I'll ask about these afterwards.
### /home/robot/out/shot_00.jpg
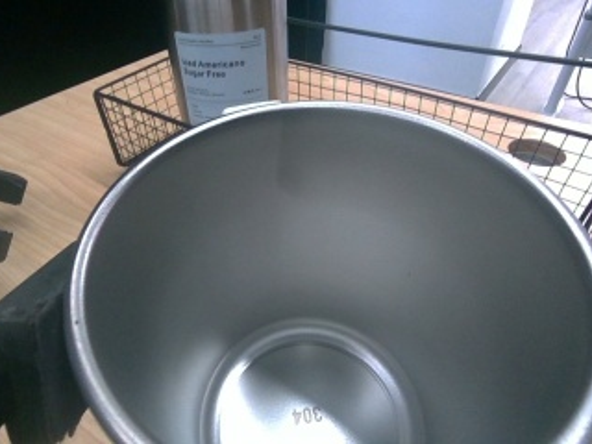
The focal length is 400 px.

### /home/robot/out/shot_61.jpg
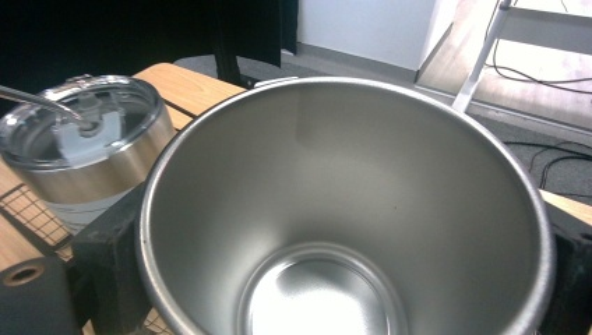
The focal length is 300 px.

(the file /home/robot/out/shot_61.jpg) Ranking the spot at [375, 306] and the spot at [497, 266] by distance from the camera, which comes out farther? the spot at [375, 306]
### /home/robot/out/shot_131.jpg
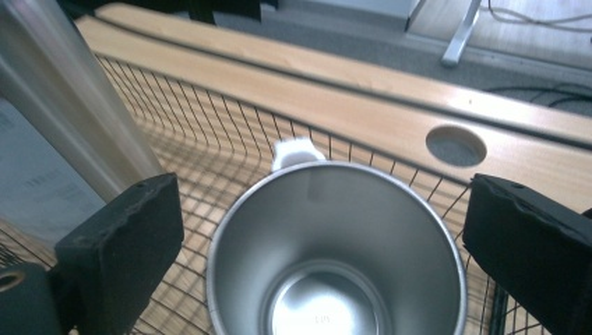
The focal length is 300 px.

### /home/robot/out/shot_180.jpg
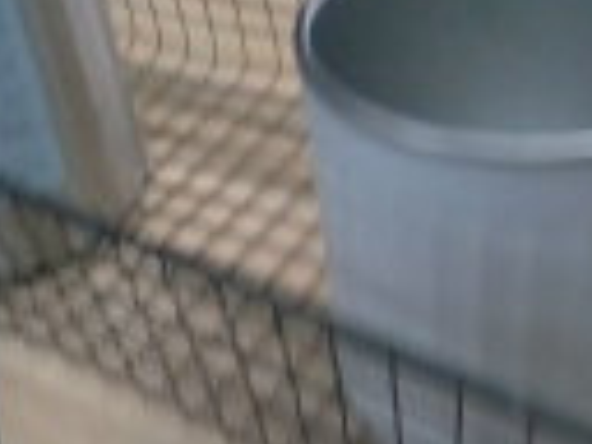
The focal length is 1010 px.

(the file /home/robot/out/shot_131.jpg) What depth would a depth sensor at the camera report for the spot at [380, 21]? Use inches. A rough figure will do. 64 in
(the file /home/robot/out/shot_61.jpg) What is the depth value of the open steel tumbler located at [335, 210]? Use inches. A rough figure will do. 5 in
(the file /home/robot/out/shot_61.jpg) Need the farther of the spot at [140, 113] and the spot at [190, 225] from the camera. the spot at [140, 113]
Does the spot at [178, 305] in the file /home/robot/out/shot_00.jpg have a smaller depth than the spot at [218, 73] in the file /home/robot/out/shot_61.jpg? yes
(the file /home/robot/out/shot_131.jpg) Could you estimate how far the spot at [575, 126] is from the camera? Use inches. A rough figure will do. 11 in
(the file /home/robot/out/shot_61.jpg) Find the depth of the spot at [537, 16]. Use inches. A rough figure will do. 53 in
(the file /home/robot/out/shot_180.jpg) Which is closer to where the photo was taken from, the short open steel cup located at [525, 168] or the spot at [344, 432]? the short open steel cup located at [525, 168]
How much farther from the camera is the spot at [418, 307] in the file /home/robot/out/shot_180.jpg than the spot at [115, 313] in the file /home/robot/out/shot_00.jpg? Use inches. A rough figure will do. 5 in
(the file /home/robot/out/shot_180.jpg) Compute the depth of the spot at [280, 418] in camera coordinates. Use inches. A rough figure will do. 10 in
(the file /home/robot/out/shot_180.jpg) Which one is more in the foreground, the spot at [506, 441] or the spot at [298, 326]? the spot at [506, 441]
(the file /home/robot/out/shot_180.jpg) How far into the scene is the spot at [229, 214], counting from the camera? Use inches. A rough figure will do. 12 in
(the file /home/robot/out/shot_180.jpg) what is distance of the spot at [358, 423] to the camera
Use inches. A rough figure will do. 10 in
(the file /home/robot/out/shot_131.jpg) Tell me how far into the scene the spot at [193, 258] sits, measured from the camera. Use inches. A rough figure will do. 8 in
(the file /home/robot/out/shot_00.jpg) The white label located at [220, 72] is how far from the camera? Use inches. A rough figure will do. 10 in
